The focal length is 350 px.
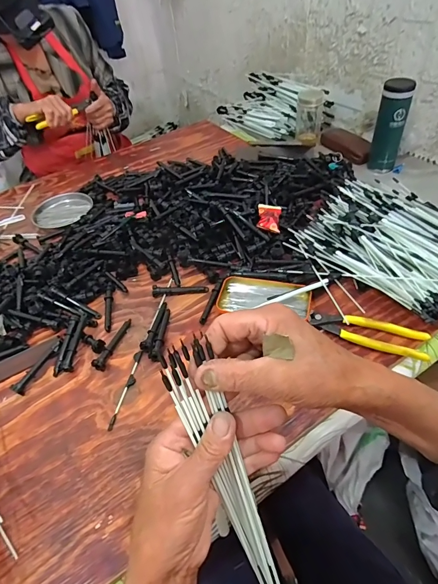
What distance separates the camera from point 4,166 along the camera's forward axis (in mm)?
1421

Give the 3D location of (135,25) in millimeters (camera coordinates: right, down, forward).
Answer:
(-411, -1307, 1723)

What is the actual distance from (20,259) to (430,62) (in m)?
0.986

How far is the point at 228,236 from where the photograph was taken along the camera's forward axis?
683 millimetres

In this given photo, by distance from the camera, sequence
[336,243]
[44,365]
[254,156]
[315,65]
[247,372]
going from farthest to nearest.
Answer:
1. [315,65]
2. [254,156]
3. [336,243]
4. [44,365]
5. [247,372]

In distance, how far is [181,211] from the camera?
729 millimetres

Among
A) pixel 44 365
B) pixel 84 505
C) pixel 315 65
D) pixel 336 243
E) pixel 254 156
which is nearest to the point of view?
pixel 84 505

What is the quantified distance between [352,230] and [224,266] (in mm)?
232

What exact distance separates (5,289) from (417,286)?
700mm

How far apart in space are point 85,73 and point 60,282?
3.097 ft

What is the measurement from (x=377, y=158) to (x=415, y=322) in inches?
19.80

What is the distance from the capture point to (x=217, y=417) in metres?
0.269

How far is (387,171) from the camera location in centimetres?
86.2

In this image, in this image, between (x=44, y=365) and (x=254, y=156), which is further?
(x=254, y=156)

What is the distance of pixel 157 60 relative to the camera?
1853mm

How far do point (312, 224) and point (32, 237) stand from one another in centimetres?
59.2

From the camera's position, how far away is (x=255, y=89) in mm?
1177

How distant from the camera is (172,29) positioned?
1.620 meters

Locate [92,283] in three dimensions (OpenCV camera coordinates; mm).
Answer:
(-227, -16, 628)

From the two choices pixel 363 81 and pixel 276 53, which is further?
pixel 276 53

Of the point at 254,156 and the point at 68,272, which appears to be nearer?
the point at 68,272

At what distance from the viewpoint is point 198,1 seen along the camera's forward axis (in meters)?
1.377

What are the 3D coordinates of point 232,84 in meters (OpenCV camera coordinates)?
(0.055, -0.840, 1.417)
